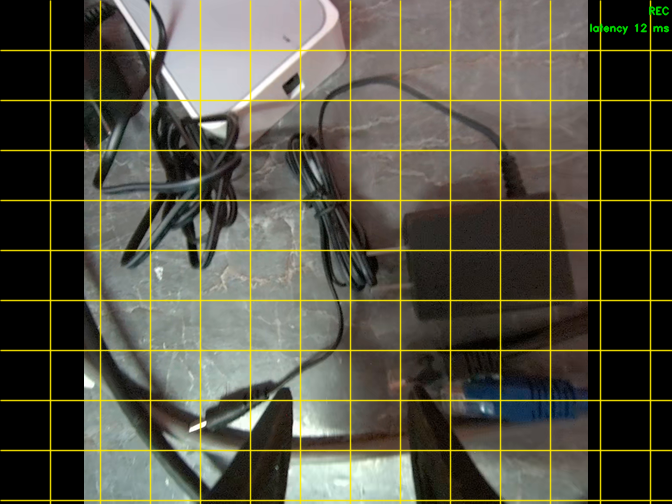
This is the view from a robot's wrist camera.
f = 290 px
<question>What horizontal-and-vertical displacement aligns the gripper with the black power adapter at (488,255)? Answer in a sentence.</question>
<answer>It needs 4.8 cm to the right and 4.0 cm up.</answer>
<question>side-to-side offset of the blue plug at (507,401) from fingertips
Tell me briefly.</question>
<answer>From here, 5.8 cm to the right.</answer>
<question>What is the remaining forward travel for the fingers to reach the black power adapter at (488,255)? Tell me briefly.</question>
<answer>Around 2.1 cm forward.</answer>
